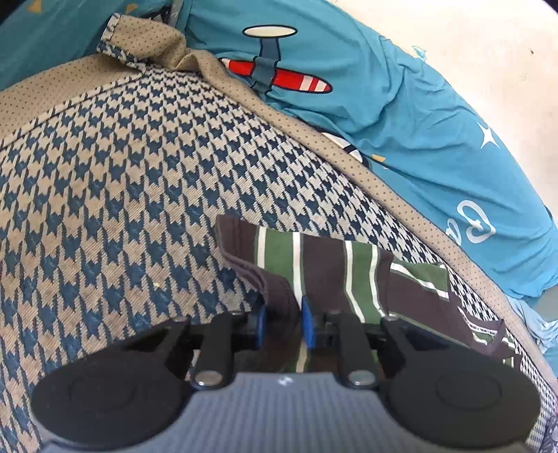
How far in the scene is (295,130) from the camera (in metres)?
0.29

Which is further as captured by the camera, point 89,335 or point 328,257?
point 328,257

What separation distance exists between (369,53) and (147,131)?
274 mm

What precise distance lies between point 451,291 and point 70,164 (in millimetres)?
409

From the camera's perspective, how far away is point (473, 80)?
0.868ft

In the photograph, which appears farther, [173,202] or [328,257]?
[328,257]

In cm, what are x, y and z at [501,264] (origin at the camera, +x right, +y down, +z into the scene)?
(35.0, 4.0, 31.1)

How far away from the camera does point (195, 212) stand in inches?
7.52

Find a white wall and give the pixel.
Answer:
(471,42)

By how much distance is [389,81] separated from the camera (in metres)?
0.26

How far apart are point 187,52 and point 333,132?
0.824 feet

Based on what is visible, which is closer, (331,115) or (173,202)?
(173,202)

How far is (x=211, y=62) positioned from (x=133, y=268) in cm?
30.1

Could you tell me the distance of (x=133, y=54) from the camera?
0.758 ft

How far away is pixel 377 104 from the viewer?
273mm

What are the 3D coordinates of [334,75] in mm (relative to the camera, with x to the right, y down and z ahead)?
(64, -213, 283)

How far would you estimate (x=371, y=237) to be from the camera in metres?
0.27

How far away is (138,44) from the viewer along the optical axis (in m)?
0.23
